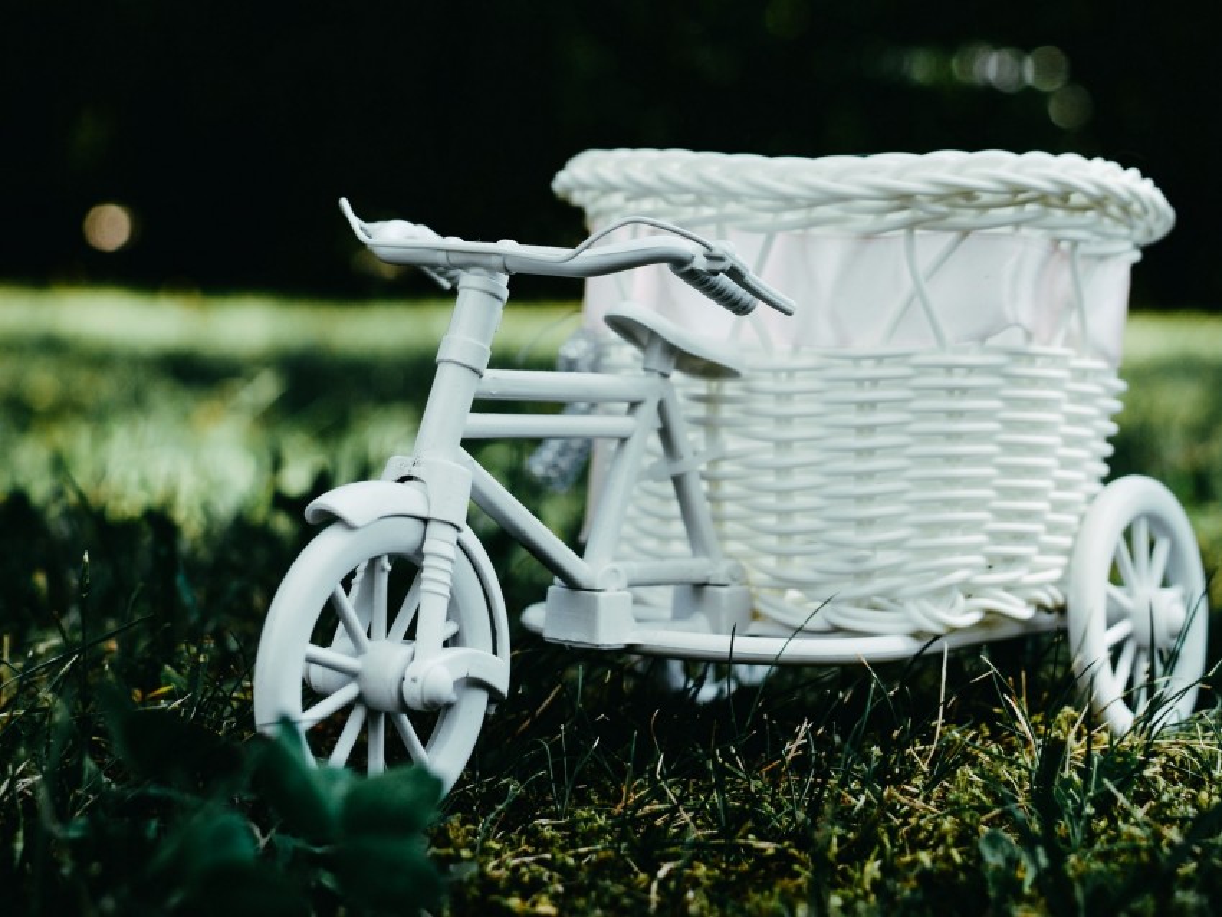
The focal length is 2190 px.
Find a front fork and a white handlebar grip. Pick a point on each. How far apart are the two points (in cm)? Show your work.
Front fork: pixel (447, 492), depth ≈ 39.2 cm
White handlebar grip: pixel (718, 289), depth ≈ 40.1 cm
Offset across the image ≈ 6.1 cm
Depth offset = 40.1 - 39.2 = 0.9 cm
Distance = √(offset across the image² + depth offset²) = √(6.1² + 0.9²) = 6.2 cm
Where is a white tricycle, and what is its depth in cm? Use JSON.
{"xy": [736, 489], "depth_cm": 46.1}
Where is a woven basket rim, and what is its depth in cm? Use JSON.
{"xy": [876, 191], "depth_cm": 42.8}
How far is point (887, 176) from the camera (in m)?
0.432
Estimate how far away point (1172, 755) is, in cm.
43.6
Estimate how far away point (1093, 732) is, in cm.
44.4
